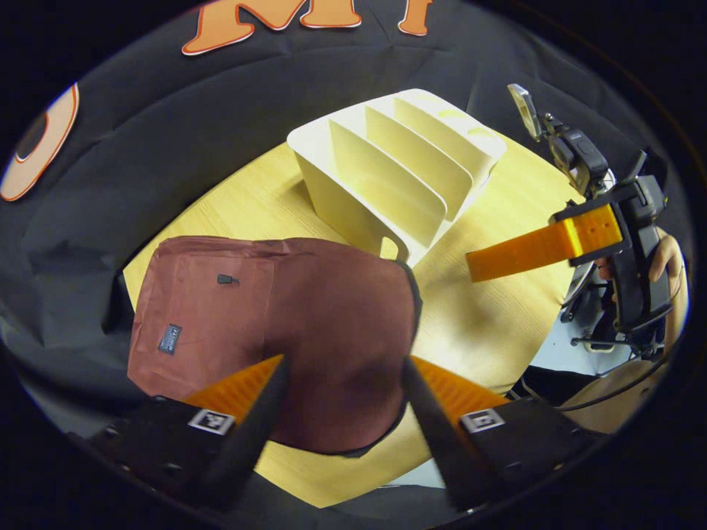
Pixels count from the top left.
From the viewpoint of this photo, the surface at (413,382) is 0.13 m away.
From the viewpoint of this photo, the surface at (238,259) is 0.29 m away.
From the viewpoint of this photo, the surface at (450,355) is 0.33 m away.
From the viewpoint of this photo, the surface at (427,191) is 0.29 m away.
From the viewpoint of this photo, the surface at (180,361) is 0.23 m away.
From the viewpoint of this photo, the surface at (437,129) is 0.38 m away.
